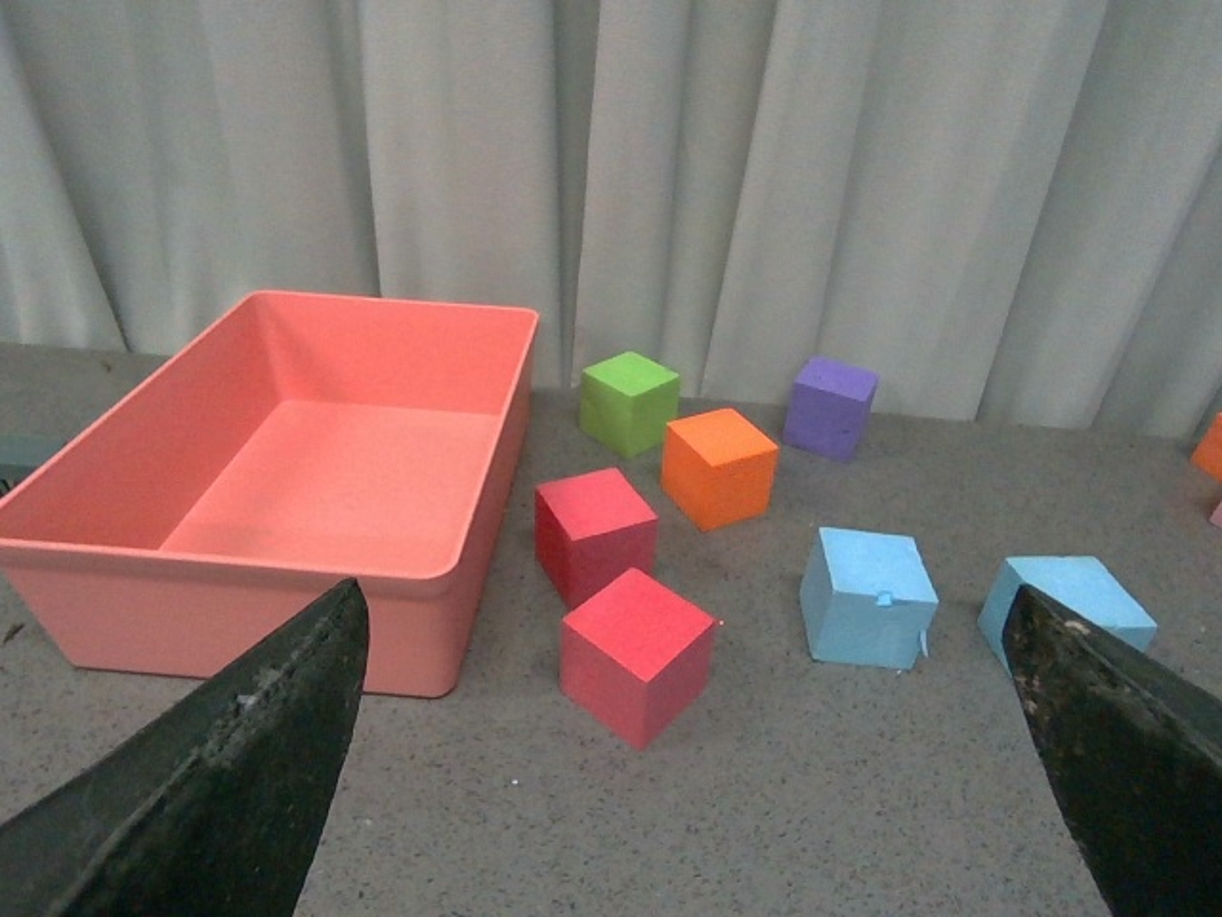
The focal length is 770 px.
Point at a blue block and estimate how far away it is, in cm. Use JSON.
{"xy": [867, 591], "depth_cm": 43.1}
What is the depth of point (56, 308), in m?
0.726
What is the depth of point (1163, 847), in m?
0.075
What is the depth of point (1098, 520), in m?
0.603
